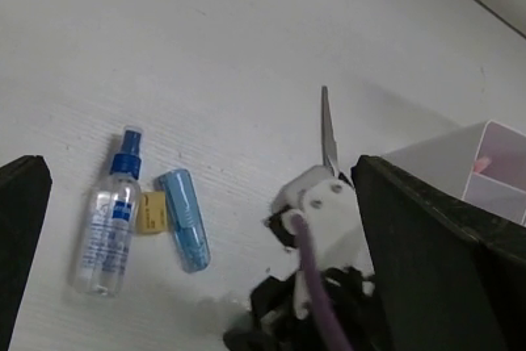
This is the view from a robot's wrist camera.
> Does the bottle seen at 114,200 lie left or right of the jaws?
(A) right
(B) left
(B)
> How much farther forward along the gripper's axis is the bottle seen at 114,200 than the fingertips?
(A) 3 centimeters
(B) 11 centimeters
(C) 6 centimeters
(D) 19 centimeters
(B)
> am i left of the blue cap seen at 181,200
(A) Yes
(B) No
(B)
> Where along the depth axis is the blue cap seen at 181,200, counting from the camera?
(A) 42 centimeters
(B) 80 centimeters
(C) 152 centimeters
(A)
